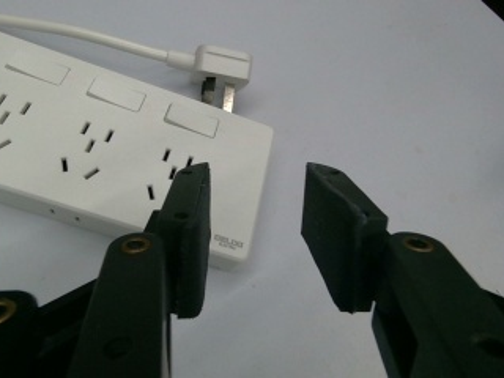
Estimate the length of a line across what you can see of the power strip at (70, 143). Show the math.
Actual size ≈ 8.8 cm
Edge pixels: (49, 215), (95, 66)
Apparent size = √((95 - 49)² + (215 - 66)²) = 156 px
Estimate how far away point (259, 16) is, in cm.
28.5
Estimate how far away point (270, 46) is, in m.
0.27
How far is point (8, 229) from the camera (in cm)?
17.3
